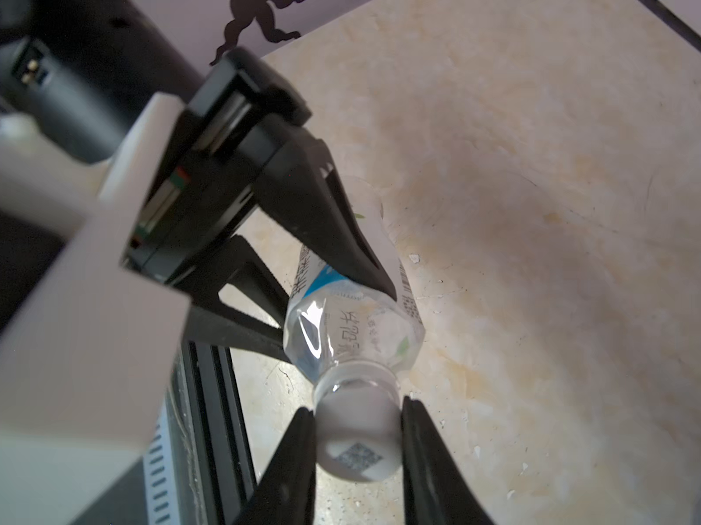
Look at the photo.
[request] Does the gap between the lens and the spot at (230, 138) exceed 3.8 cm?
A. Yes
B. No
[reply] A
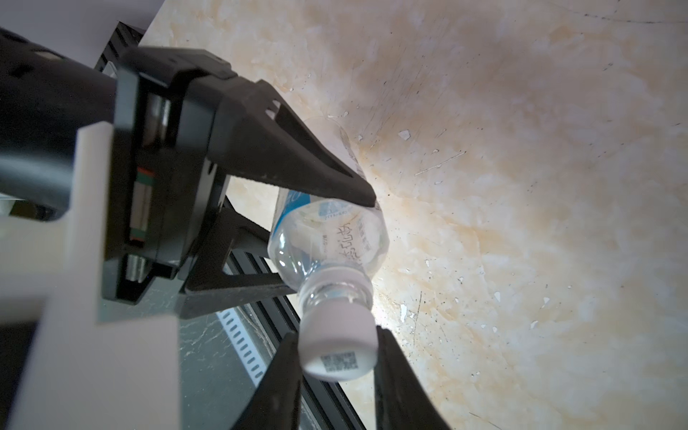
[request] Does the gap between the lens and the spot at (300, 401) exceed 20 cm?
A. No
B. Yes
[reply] A
